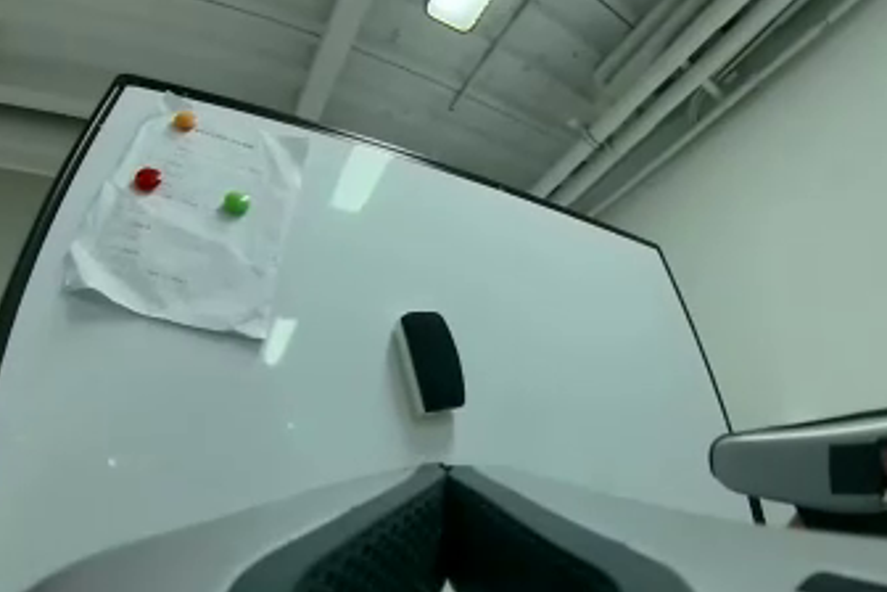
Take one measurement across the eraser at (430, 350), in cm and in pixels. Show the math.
Real span: about 11.2 cm
Edge pixels: (420, 312), (448, 411)
Span in the image = sqrt((448 - 420)^2 + (411 - 312)^2) = 103 px
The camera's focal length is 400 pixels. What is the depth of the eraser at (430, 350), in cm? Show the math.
Depth = focal length * real span / span in the image = 400 * 11.2 / 103 = 43.5 cm
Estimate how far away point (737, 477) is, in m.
0.123
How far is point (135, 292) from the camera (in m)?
0.320
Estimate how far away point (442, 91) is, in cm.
189.4
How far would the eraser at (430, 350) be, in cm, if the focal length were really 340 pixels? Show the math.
Depth = focal length * real span / span in the image = 340 * 11.2 / 103 = 37.0 cm
